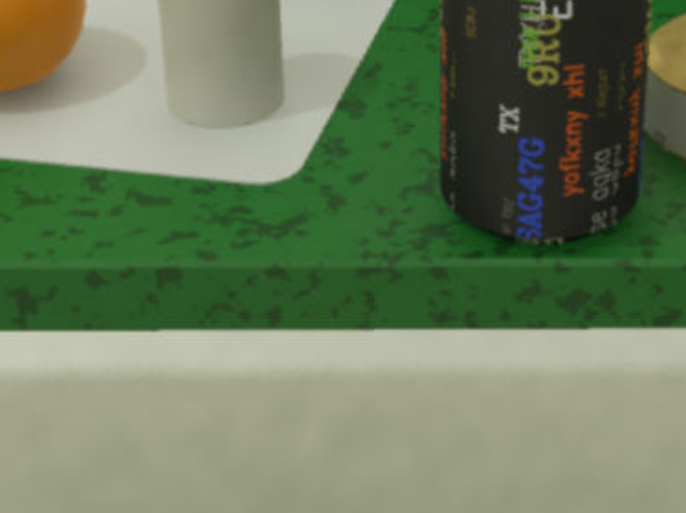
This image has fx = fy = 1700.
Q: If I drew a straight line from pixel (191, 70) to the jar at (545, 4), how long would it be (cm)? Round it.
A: 17 cm
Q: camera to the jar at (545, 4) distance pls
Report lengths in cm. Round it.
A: 52 cm
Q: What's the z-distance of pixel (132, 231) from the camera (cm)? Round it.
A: 59 cm
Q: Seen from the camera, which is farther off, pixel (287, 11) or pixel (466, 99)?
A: pixel (287, 11)
